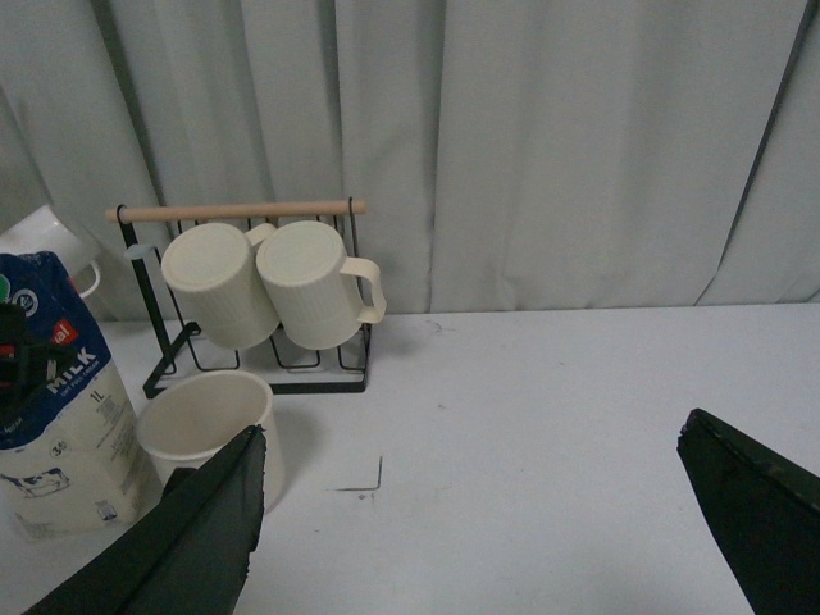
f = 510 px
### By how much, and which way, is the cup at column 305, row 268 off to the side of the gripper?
left 94 mm

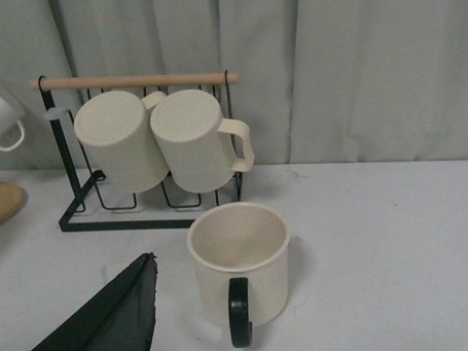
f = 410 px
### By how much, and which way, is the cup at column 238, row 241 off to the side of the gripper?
left 47 mm

